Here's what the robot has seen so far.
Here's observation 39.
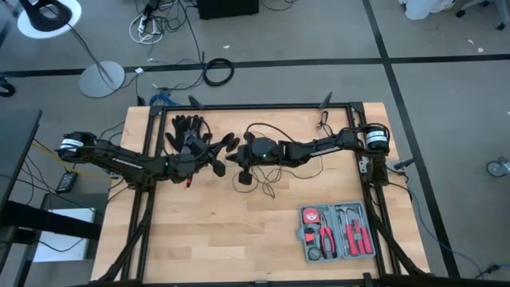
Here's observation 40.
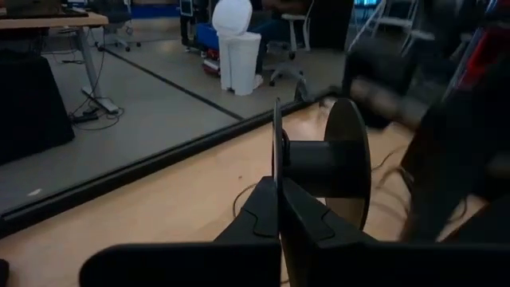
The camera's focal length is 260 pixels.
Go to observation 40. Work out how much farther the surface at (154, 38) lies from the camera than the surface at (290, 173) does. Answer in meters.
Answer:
4.53 m.
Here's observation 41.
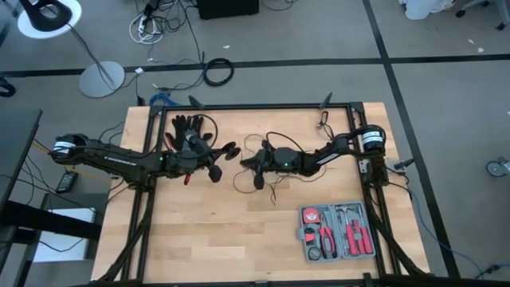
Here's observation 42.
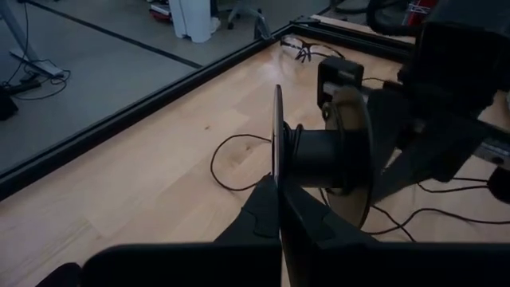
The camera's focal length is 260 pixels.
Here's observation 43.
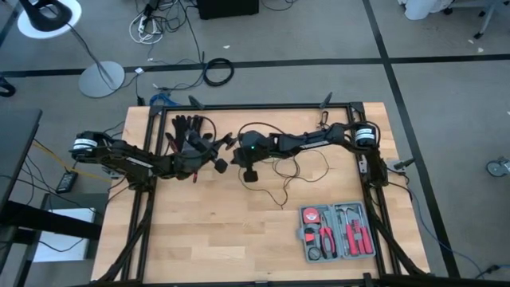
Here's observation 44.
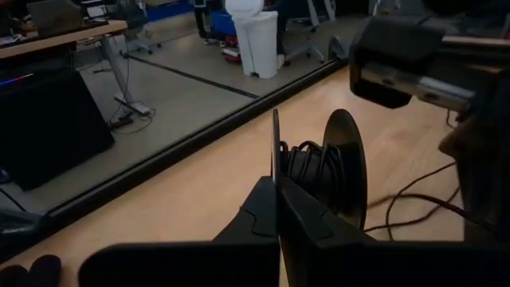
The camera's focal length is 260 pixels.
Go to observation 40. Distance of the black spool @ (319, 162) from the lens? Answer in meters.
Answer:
0.13 m.
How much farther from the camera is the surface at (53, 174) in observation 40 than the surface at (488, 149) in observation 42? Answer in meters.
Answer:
1.30 m.
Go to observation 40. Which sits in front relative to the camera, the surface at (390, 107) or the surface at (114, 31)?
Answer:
The surface at (390, 107).
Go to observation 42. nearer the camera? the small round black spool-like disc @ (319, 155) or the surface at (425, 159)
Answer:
The small round black spool-like disc @ (319, 155).
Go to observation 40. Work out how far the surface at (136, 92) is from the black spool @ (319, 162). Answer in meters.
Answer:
2.80 m.
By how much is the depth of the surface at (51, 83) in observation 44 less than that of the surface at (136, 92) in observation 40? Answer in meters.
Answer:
1.10 m.
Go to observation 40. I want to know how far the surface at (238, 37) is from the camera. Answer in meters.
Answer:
2.42 m.
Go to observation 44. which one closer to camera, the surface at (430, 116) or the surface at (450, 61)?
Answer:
The surface at (450, 61).
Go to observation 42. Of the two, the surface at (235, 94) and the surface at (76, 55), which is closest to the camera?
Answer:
The surface at (235, 94).
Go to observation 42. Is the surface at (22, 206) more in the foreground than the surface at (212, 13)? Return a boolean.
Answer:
True
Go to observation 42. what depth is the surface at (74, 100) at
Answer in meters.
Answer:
1.72 m.
